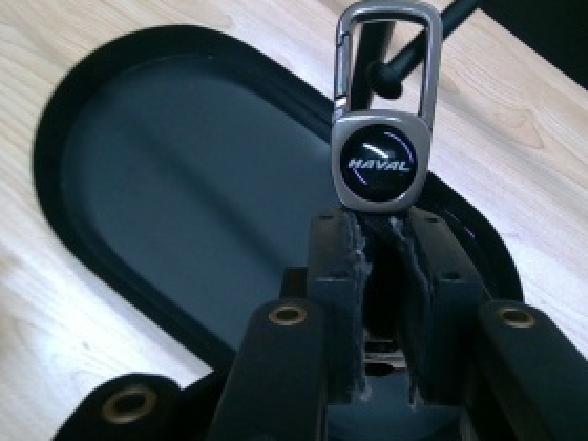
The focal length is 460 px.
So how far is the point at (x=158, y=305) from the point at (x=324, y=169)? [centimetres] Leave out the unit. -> 12.6
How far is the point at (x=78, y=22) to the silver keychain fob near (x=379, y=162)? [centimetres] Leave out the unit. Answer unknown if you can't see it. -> 29.8
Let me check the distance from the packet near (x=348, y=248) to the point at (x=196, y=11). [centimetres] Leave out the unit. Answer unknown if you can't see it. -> unknown
